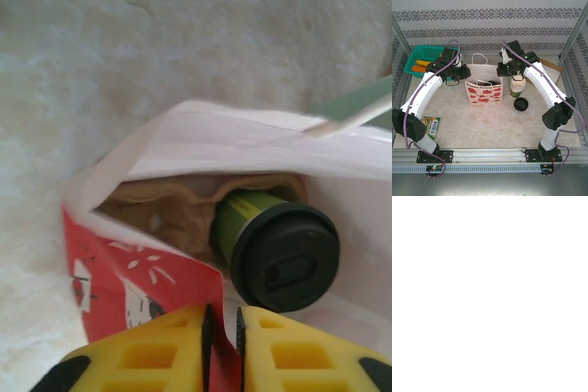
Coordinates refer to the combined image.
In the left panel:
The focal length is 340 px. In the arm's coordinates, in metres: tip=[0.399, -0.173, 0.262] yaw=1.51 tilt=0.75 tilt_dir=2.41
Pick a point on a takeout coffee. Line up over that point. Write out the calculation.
Takeout coffee: pixel (284, 258)
Spot straight below the gripper: (88, 261)
Error right in the image ≈ 0.102 m
Error up in the image ≈ 0.009 m
Image right, in the arm's axes = (cos(yaw), sin(yaw)) = (cos(1.51), sin(1.51)) = (0.061, 0.998)
Image up, in the arm's axes = (-sin(yaw), cos(yaw)) = (-0.998, 0.061)
Move = error right × image right + error up × image up = 0.102 × (0.061, 0.998) + 0.009 × (-0.998, 0.061) = (-0.003, 0.102) m
Goal = tip + move = (0.399, -0.173) + (-0.003, 0.102) = (0.396, -0.071) m
Distance to move = √((-0.003)² + 0.102²) = 0.102 m
Lined up already (within 0.02 m)? 0.102 ≥ 0.02, so no
